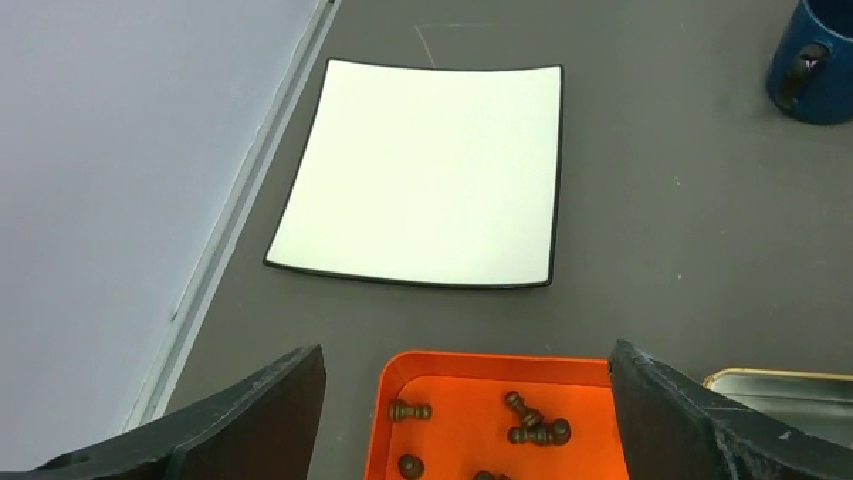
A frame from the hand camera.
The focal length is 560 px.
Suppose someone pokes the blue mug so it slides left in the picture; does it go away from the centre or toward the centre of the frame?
toward the centre
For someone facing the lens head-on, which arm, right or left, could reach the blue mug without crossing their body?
left
